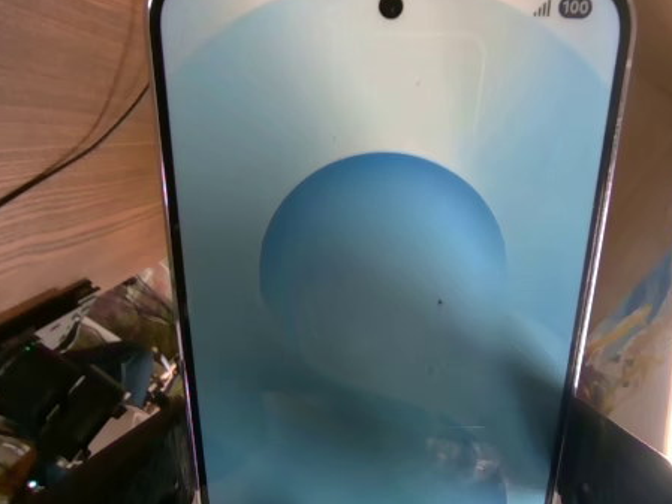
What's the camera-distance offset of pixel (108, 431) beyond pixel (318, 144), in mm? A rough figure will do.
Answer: 419 mm
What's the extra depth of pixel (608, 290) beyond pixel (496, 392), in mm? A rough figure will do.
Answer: 860 mm
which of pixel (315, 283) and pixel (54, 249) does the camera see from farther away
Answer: Pixel (54, 249)
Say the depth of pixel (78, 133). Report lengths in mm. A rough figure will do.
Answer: 419 mm
